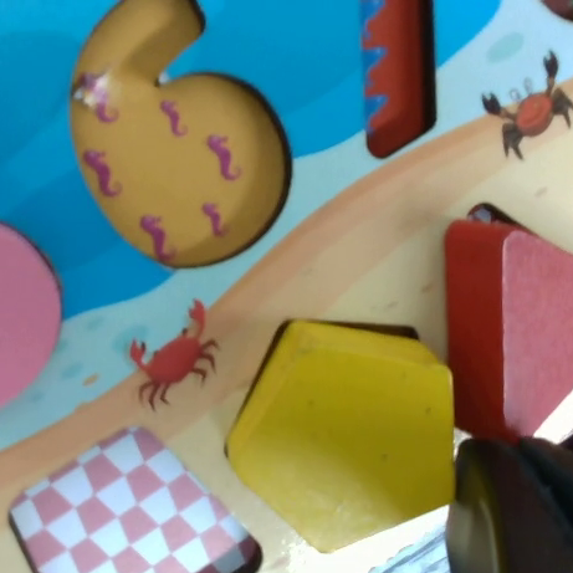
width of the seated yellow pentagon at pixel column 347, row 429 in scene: 3.3 centimetres
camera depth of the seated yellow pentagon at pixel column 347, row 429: 11.0 centimetres
